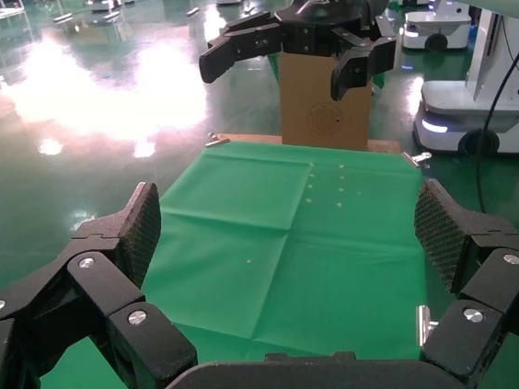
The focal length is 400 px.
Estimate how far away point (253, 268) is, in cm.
73.7
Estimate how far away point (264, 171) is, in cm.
100.6
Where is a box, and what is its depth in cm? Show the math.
Pixel: (324, 122)
Edges: (280, 98), (370, 105)
Apparent size = √((370 − 280)² + (105 − 98)²) = 90 px
Actual size ≈ 36.5 cm
Depth = focal length × actual size / apparent size = 400 × 36.5 / 90 = 162.2 cm
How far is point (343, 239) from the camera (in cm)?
79.3
